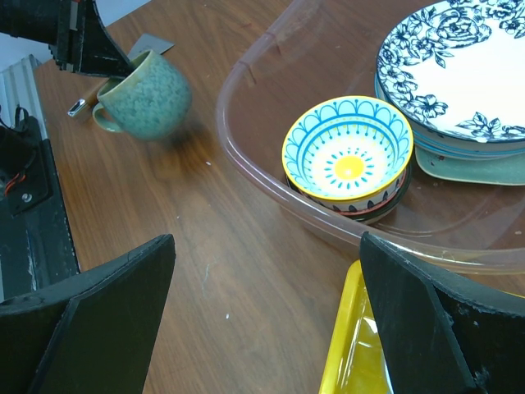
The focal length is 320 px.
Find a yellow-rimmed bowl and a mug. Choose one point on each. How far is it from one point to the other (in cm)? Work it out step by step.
Yellow-rimmed bowl: pixel (349, 148), depth: about 35.5 cm
Mug: pixel (146, 104), depth: about 38.7 cm
Gap across the image: about 24.3 cm
Depth gap = 38.7 - 35.5 = 3.2 cm
Total distance = sqrt(gap across the image^2 + depth gap^2) = sqrt(24.3^2 + 3.2^2) = 24.5 cm
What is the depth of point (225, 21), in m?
0.59
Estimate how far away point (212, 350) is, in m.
0.36
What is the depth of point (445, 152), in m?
0.33
